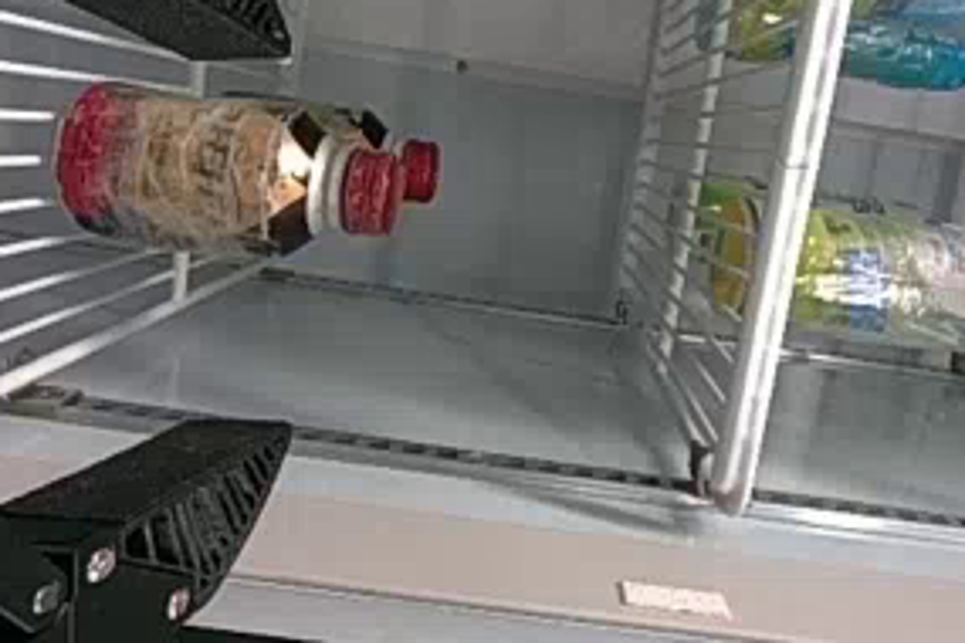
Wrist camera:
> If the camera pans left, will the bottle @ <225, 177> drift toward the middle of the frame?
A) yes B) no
A
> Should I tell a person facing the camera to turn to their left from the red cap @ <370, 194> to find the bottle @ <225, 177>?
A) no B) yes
A
